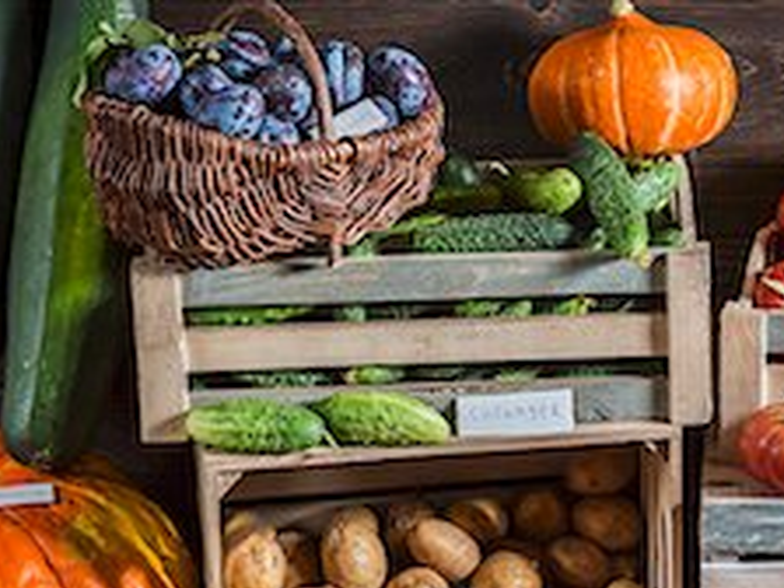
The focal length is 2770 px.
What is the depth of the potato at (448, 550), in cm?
344.5
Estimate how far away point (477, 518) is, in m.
3.521
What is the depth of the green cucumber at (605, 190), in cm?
323.8
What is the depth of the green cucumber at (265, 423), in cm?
323.2
